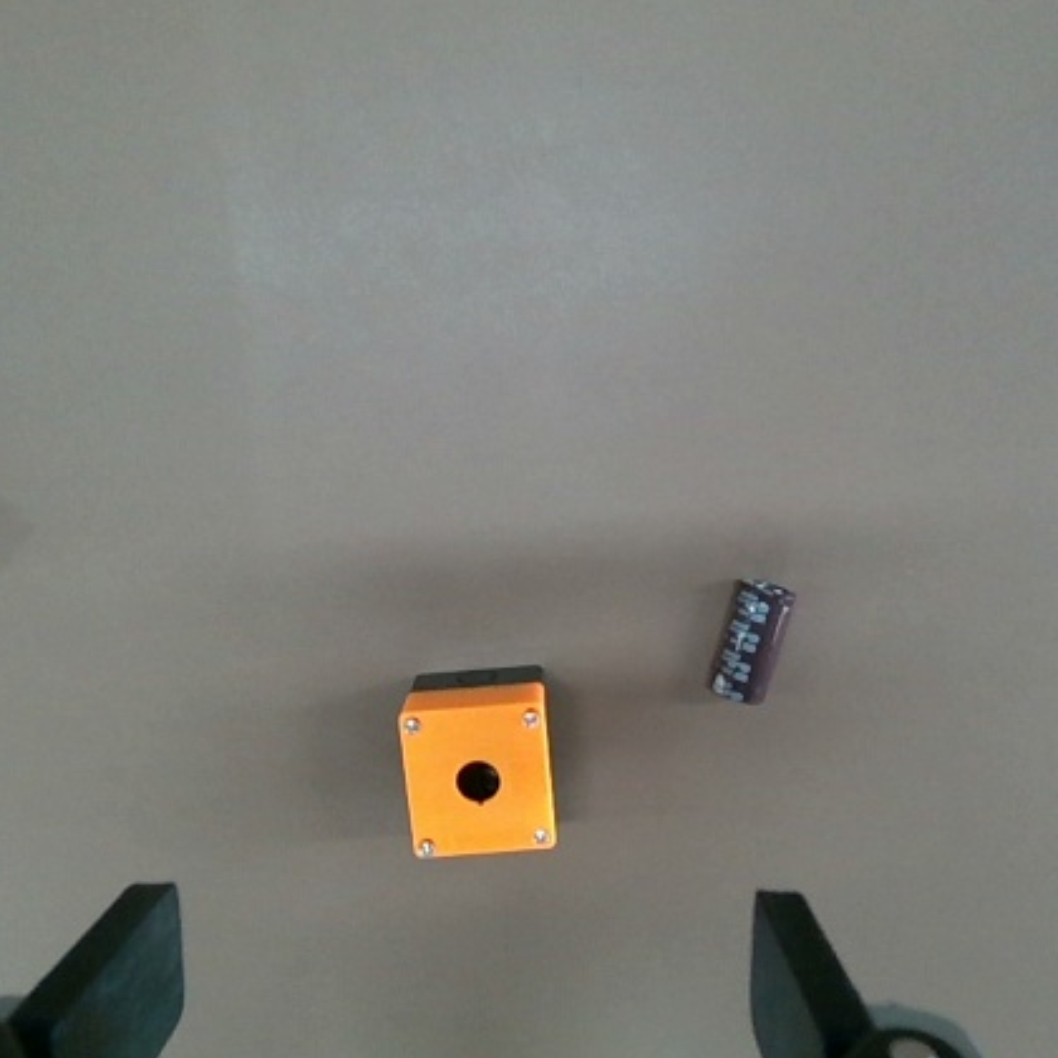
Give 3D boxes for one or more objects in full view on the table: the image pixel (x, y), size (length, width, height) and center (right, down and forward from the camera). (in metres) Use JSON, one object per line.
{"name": "orange control box", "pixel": [474, 744], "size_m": [0.080, 0.072, 0.062], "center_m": [-0.025, 0.117, 0.509]}
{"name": "dark cylindrical capacitor", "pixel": [759, 613], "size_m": [0.064, 0.030, 0.026], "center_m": [0.117, 0.058, 0.516]}

